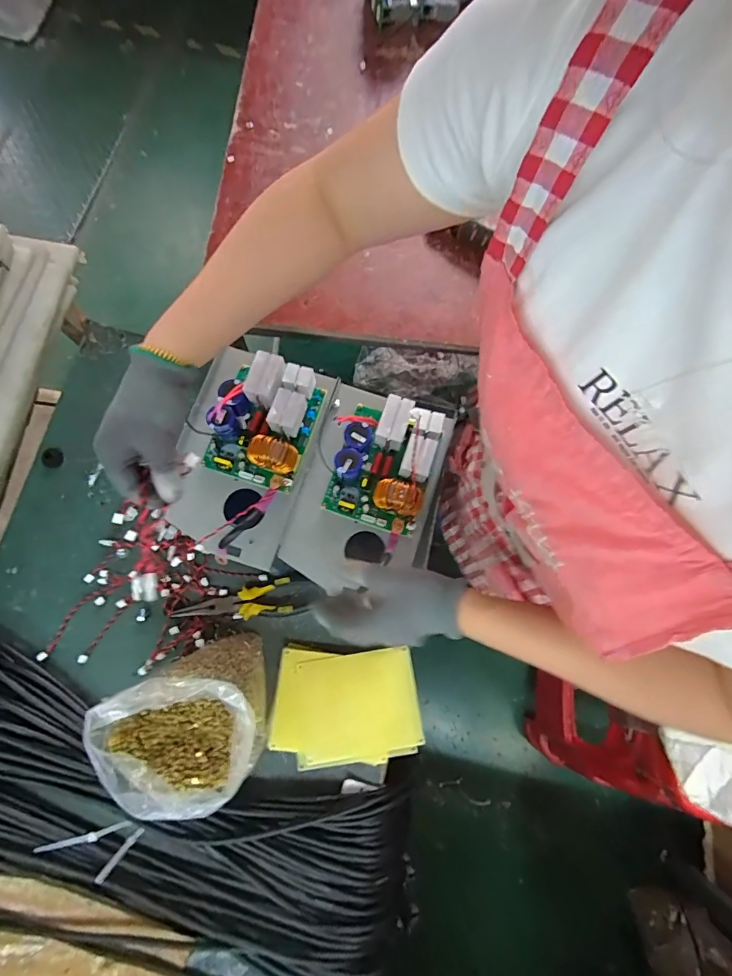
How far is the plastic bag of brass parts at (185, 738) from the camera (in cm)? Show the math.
Endpoints: (205, 644), (204, 818)
Real size ≈ 20.3 cm
Apparent size = √((205 − 204)² + (818 − 644)²) = 174 px
Focal length ≈ 450 px
Depth = focal length × real size ÷ apparent size = 450 × 20.3 ÷ 174 = 52.5 cm
